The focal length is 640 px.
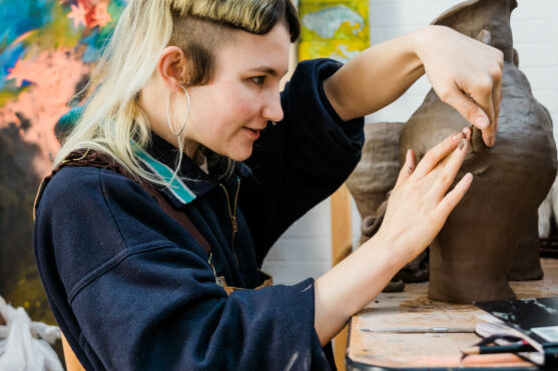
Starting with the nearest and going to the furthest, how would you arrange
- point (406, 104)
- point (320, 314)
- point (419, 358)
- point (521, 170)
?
point (419, 358) → point (320, 314) → point (521, 170) → point (406, 104)

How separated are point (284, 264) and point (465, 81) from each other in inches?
77.8

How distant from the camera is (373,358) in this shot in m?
0.75

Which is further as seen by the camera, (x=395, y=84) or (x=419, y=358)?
(x=395, y=84)

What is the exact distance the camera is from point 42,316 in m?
2.78

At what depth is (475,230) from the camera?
1071mm

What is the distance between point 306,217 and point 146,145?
1.79m

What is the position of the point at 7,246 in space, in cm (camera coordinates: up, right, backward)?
(-26, -116, -280)

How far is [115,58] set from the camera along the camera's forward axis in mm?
1155

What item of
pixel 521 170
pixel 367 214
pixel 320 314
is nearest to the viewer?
pixel 320 314

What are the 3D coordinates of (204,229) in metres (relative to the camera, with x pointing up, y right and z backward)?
(-0.07, -0.12, -1.09)

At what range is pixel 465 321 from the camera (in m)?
0.92

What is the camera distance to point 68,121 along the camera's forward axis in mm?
1267

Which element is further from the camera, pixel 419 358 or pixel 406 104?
pixel 406 104

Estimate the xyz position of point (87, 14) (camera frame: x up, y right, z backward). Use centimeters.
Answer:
(75, -84, -284)

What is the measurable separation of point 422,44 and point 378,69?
0.14 metres

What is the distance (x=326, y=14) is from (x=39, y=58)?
4.14 ft

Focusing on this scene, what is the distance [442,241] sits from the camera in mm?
1117

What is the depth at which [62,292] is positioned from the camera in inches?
37.0

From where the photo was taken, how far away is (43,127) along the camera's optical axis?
2.83 m

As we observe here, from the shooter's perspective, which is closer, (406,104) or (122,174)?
(122,174)

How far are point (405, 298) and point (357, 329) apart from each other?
0.32 metres

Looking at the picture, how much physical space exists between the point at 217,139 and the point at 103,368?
40 centimetres
